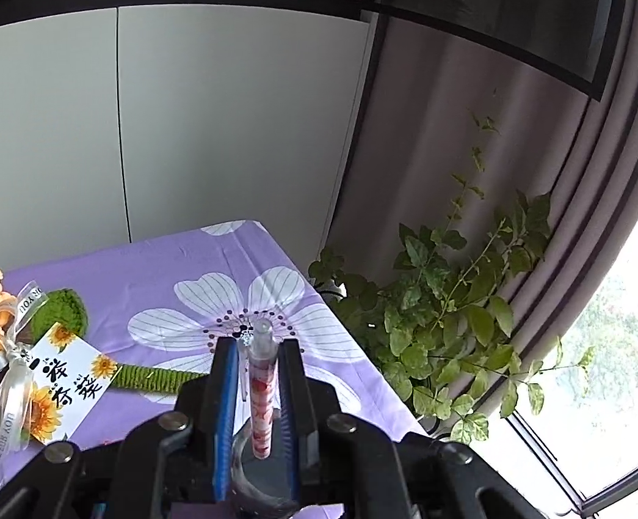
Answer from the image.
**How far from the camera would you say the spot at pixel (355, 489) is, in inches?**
About 2.4in.

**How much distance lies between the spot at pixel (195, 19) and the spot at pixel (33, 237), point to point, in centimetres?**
About 48.8cm.

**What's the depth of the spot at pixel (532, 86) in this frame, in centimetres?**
About 54.2cm.

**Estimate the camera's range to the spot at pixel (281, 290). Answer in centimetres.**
About 46.6cm.

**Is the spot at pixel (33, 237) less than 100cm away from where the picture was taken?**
Yes.

